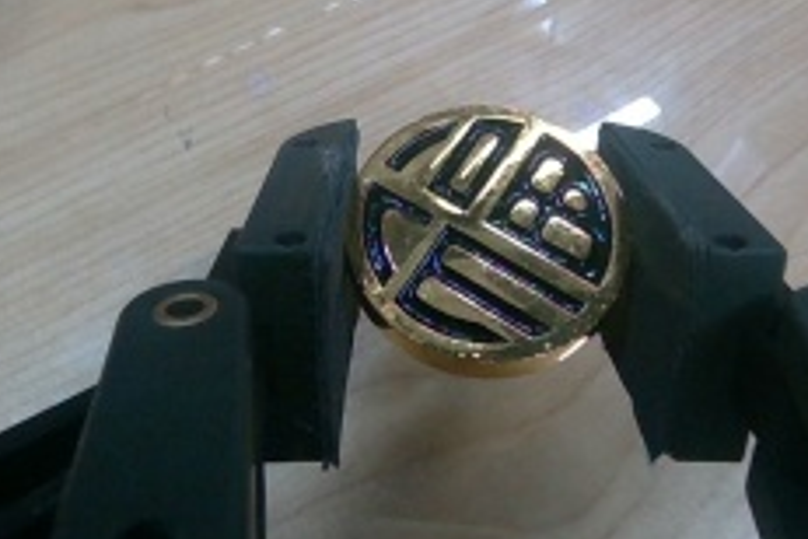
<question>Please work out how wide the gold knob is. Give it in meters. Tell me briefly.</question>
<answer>The gold knob: about 0.031 m.</answer>
